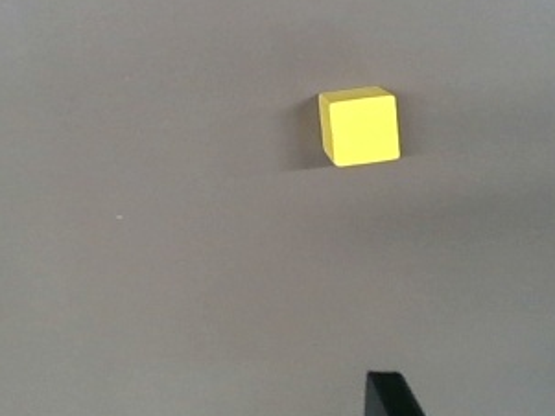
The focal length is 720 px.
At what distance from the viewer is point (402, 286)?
2.057ft

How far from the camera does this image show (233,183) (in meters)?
0.582

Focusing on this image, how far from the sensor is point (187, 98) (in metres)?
0.556

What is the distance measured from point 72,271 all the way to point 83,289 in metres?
0.019

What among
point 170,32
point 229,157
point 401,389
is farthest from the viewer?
point 229,157

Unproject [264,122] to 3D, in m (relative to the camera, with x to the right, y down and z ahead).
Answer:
(-0.011, -0.069, 0.569)

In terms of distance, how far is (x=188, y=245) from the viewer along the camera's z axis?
1.951 feet

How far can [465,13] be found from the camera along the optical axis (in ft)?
1.838

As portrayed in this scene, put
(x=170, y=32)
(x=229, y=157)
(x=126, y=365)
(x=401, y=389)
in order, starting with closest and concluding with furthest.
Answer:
(x=401, y=389) < (x=170, y=32) < (x=229, y=157) < (x=126, y=365)

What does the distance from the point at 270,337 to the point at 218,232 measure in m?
0.105

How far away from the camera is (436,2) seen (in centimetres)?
55.5

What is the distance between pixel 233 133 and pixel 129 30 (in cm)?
11.5

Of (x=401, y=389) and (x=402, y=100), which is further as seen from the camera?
(x=402, y=100)

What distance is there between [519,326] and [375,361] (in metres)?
0.127

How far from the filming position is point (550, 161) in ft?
1.989

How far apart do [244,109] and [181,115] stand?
0.050 meters

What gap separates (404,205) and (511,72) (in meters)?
0.136

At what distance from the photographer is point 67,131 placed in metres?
0.553

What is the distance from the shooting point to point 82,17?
20.72 inches

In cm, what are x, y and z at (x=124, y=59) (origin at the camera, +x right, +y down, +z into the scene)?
(-11.9, -11.5, 54.1)

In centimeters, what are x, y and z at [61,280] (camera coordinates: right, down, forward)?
(-18.0, 6.1, 59.2)

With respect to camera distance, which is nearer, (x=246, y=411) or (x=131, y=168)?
(x=131, y=168)

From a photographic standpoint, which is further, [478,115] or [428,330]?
[428,330]
